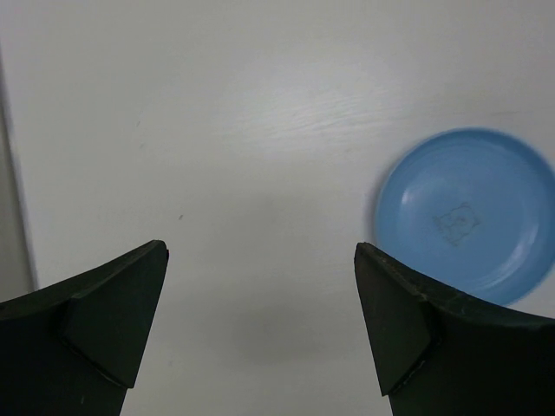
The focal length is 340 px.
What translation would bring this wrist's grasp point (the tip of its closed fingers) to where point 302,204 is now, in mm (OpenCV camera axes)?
(41, -24, 241)

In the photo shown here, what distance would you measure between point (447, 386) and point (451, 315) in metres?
0.016

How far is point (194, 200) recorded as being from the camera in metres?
0.400

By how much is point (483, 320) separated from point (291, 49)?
0.373 meters

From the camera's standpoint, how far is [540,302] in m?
0.376

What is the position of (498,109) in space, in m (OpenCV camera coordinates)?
(0.247, -0.110, 0.365)

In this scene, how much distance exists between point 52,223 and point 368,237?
38.4cm

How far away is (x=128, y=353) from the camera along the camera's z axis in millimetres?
114

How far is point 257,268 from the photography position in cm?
40.0

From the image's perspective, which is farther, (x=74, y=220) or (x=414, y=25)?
(x=74, y=220)

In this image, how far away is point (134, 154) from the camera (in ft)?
1.319

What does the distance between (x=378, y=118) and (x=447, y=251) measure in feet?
0.550

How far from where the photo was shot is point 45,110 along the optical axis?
40.7cm

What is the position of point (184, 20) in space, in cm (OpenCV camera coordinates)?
(-9.9, -21.8, 38.6)

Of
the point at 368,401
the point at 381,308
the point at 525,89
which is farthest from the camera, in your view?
the point at 368,401

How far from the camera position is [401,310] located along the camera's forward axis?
0.094 meters

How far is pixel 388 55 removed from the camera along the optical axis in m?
0.371

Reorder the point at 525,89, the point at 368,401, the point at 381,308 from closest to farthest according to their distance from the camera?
the point at 381,308 < the point at 525,89 < the point at 368,401

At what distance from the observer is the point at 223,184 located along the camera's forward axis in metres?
0.396

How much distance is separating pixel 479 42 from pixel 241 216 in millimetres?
322

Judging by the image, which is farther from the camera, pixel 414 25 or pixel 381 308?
pixel 414 25

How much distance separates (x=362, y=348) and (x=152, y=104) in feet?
1.238

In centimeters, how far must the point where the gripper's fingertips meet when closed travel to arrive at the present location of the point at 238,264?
25.9

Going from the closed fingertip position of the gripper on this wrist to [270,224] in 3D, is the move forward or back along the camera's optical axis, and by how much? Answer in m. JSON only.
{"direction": "forward", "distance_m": 0.245}

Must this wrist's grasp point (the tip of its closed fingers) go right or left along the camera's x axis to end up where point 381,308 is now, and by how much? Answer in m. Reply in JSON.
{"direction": "right", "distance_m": 0.042}

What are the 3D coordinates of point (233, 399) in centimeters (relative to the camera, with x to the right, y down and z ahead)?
(-4.6, 23.1, 41.5)

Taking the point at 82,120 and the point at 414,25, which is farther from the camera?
the point at 82,120
